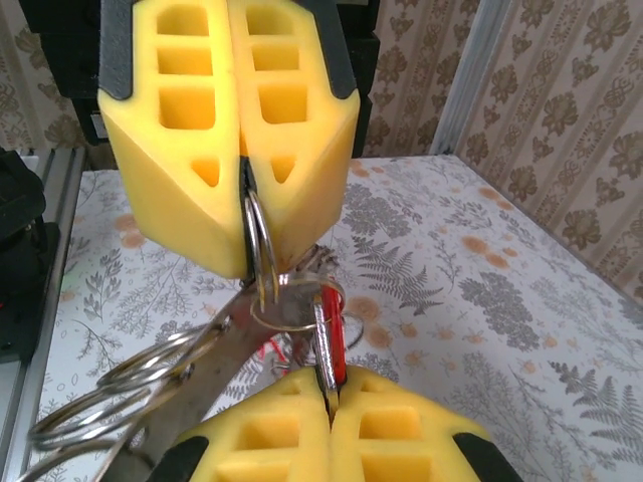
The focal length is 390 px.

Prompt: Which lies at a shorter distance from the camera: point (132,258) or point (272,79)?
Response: point (272,79)

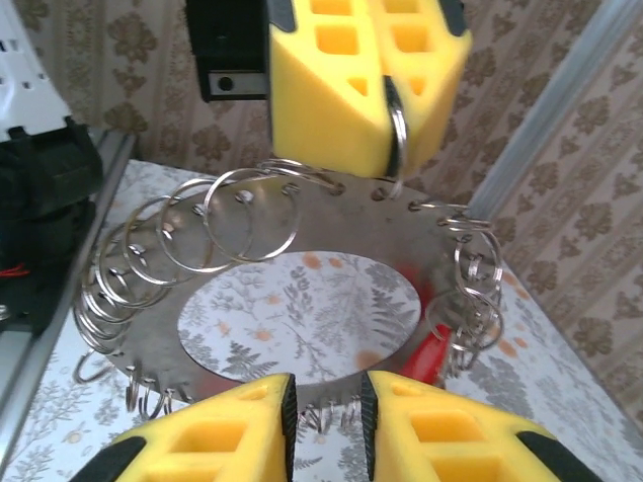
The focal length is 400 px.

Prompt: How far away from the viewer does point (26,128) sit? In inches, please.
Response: 12.5 in

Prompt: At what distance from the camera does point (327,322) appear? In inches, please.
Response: 19.3 in

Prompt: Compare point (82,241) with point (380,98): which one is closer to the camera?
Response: point (380,98)

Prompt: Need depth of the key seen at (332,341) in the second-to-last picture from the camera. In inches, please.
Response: 3.3 in

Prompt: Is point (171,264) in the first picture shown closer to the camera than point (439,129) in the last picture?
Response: no

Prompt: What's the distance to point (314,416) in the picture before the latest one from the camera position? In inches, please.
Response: 2.8 in

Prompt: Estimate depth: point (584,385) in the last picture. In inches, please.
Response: 22.4 in

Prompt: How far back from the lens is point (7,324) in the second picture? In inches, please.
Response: 13.6 in

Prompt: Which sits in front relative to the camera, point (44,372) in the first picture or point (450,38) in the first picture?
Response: point (44,372) in the first picture

